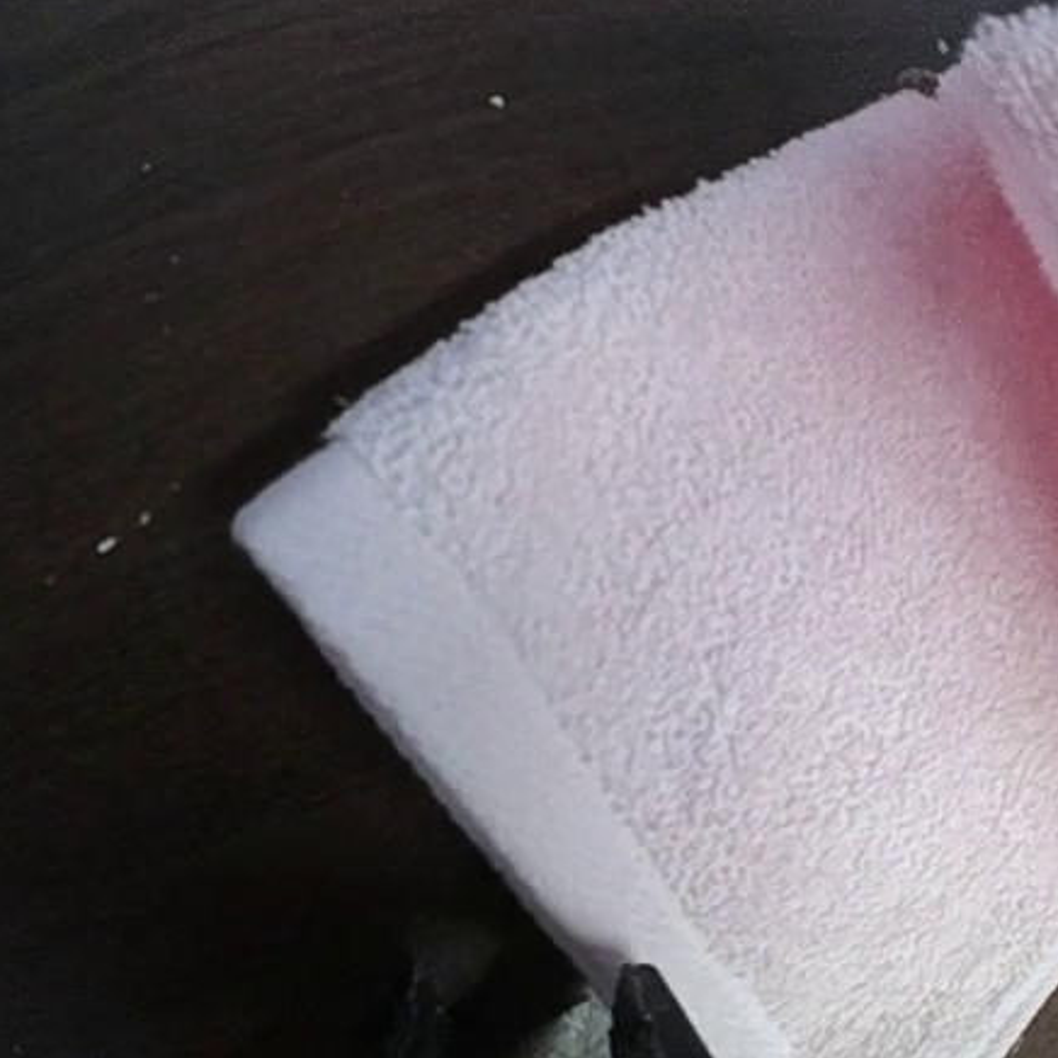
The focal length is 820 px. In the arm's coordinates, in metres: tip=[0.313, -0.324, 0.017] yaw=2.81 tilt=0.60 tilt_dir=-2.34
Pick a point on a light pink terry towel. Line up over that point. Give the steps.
Light pink terry towel: pixel (755, 573)
Spot straight below the gripper: (509, 983)
Offset right in the picture ≈ 0.031 m
Offset up in the picture ≈ 0.055 m
Picture right, in the arm's axes = (cos(yaw), sin(yaw)) = (cos(2.81), sin(2.81)) = (-0.946, 0.326)
Picture up, in the arm's axes = (-sin(yaw), cos(yaw)) = (-0.326, -0.946)
Move = offset right * picture right + offset up * picture up = 0.031 * (-0.946, 0.326) + 0.055 * (-0.326, -0.946) = (-0.047, -0.042) m
New position = tip + move = (0.313, -0.324) + (-0.047, -0.042) = (0.266, -0.366) m
Length of the move = sqrt((-0.047)^2 + (-0.042)^2) = 0.063 m
Lined up before moving (within 0.02 m)? 0.063 >= 0.02, so no
